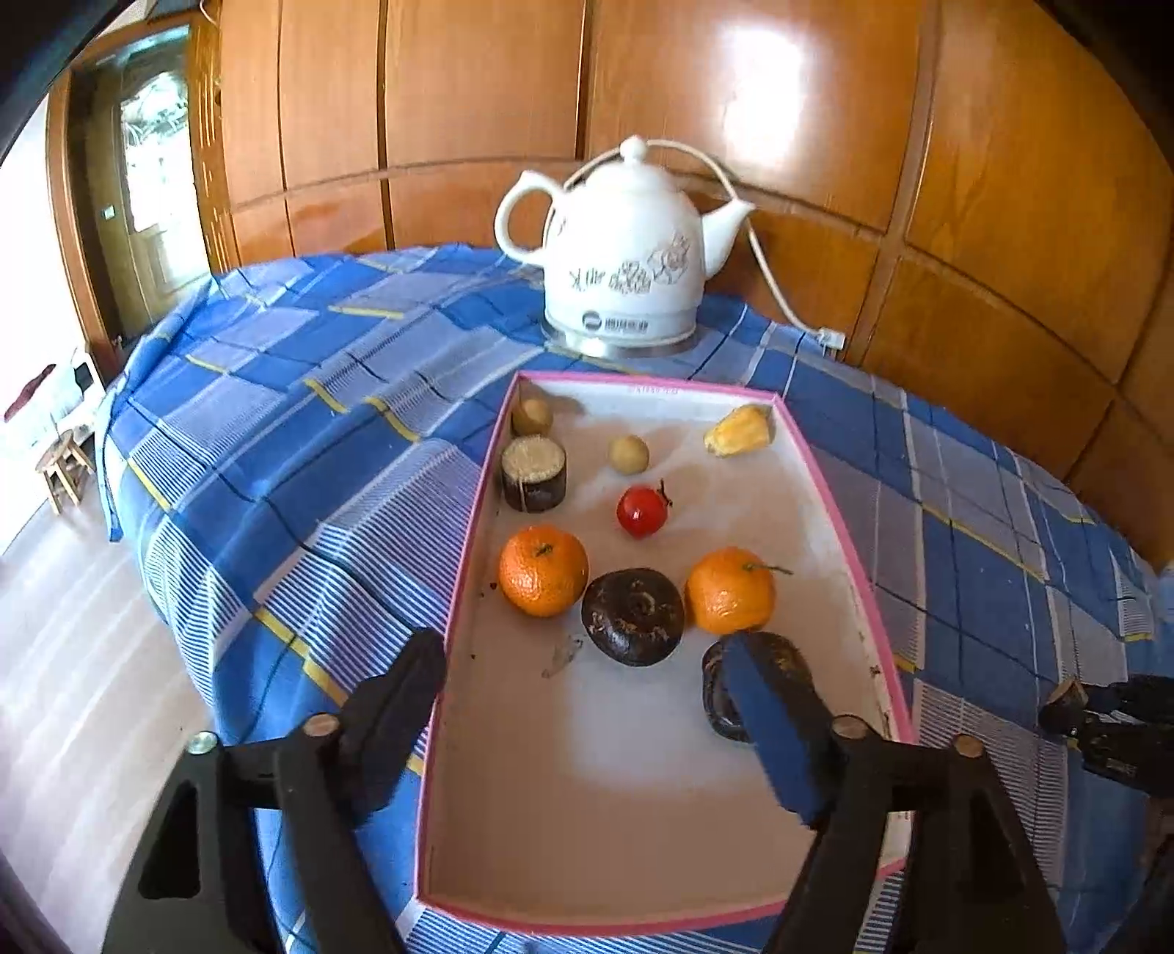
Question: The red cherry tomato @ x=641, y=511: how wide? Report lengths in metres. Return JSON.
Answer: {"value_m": 0.029}

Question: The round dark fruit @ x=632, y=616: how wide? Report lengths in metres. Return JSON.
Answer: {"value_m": 0.043}

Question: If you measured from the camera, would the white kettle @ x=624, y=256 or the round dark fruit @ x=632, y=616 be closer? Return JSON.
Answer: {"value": "round dark fruit"}

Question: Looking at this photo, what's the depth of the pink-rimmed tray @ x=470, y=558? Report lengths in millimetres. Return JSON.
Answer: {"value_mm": 196}

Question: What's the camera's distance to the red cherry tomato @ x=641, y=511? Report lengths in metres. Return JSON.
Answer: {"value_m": 0.227}

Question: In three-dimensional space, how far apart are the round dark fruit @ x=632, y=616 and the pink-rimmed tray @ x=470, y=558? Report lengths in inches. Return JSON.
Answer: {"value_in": 3.0}

